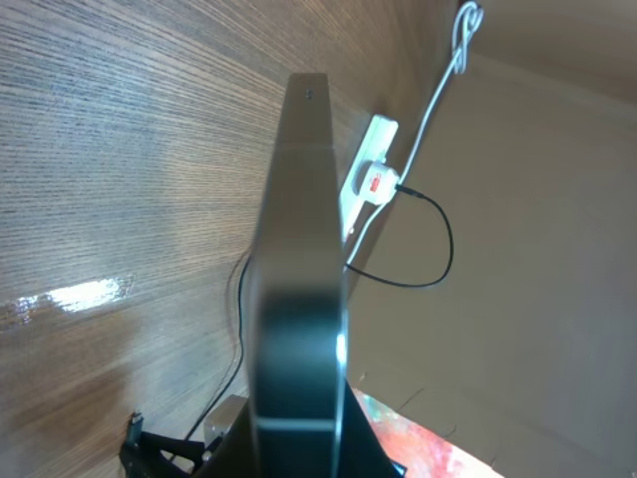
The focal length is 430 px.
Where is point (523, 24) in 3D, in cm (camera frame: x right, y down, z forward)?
(32.9, -34.4, 69.6)

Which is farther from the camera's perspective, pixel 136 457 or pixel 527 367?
pixel 527 367

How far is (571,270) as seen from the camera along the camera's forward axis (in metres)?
0.861

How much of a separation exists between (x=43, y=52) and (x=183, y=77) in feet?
0.258

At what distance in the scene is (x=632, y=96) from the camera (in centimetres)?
77.8

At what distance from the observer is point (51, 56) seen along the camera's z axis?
162mm

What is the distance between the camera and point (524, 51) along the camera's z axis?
2.571 feet

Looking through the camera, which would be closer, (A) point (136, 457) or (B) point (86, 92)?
(B) point (86, 92)

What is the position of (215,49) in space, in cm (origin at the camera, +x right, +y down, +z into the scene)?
(-5.8, -10.7, 24.1)

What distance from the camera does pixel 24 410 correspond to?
0.234 metres

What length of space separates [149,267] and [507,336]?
837 mm

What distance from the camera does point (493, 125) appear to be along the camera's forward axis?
88.0 cm

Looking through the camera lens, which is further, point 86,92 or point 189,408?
point 189,408

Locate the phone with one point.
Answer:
(303, 266)

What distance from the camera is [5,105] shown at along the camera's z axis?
15.5cm

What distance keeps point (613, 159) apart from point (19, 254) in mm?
946

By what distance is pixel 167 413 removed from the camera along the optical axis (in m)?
0.407

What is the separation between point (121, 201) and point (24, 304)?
69mm
